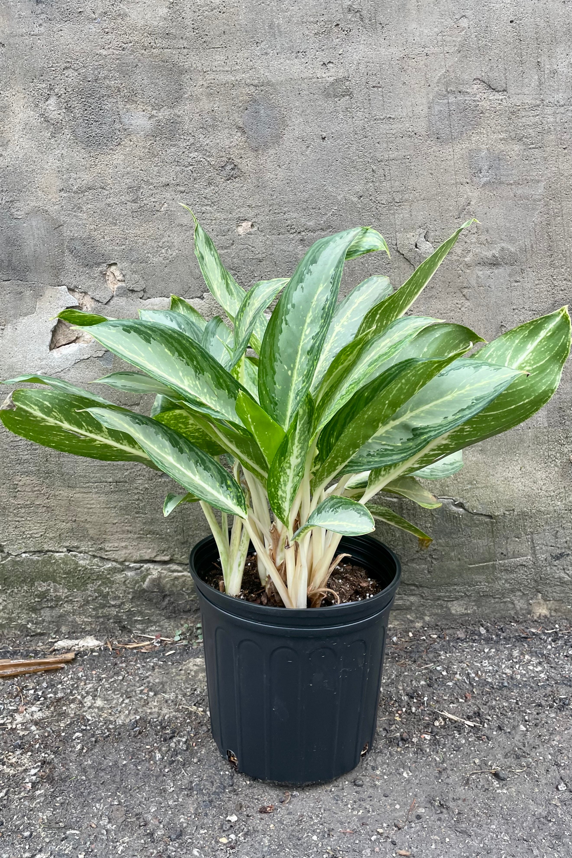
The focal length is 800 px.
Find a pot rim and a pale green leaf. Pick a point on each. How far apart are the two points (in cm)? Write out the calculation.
Pot rim: pixel (309, 613), depth ≈ 91.7 cm
Pale green leaf: pixel (301, 327), depth ≈ 84.9 cm
Offset across the image ≈ 31.9 cm
Depth offset = 91.7 - 84.9 = 6.8 cm
Distance = √(offset across the image² + depth offset²) = √(31.9² + 6.8²) = 32.6 cm
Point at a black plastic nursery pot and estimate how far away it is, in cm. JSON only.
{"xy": [295, 673], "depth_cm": 95.2}
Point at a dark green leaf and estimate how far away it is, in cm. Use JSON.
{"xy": [434, 413], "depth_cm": 87.1}
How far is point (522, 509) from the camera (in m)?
1.31
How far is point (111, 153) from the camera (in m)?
1.18
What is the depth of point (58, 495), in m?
1.27
